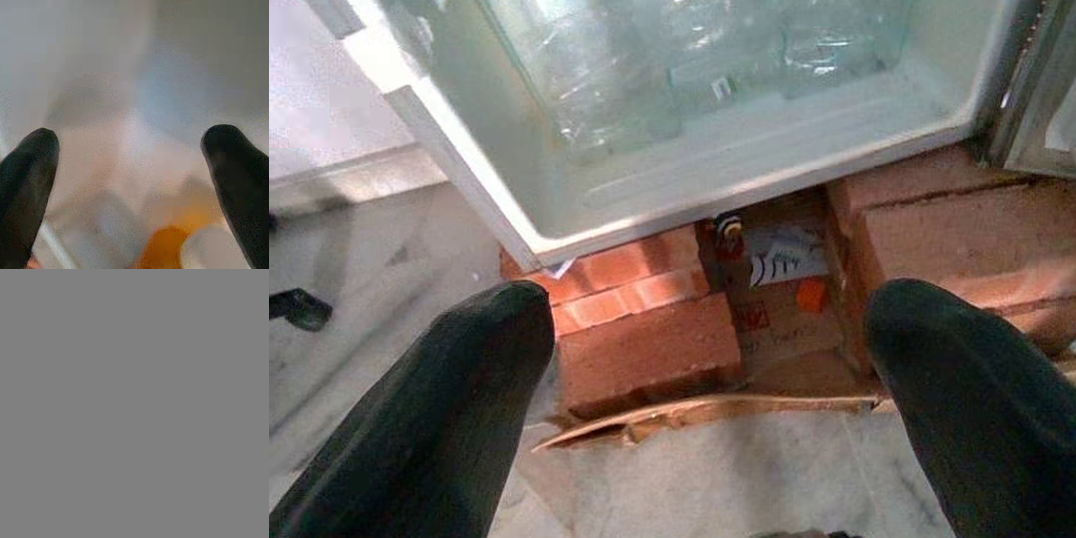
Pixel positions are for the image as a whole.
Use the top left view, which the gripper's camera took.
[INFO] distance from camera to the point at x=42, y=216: 79 millimetres
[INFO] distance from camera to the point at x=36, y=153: 75 millimetres
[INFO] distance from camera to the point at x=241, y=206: 76 millimetres
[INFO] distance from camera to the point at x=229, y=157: 85 millimetres
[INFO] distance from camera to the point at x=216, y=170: 92 millimetres
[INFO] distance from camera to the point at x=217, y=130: 96 millimetres
